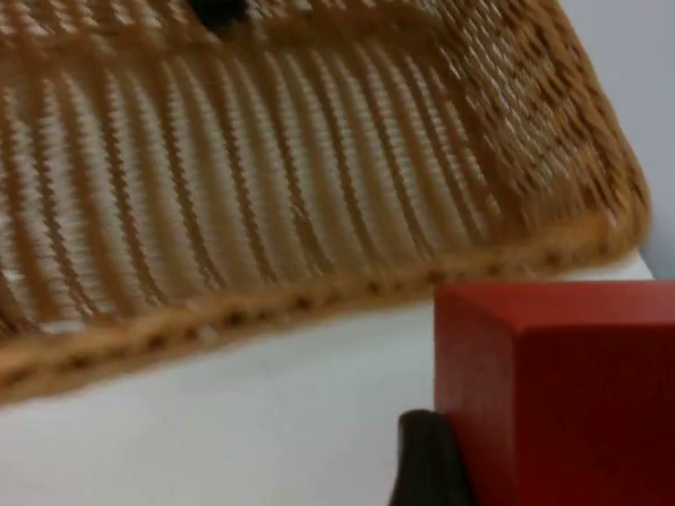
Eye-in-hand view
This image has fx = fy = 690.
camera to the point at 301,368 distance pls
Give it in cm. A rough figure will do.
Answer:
50 centimetres
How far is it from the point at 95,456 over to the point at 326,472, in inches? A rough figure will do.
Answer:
6 inches
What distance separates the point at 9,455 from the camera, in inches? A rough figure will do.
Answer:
17 inches
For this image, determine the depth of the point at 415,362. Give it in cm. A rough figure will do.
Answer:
52 centimetres
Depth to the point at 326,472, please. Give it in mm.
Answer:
465 millimetres
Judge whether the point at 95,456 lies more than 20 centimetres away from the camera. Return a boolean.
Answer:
true
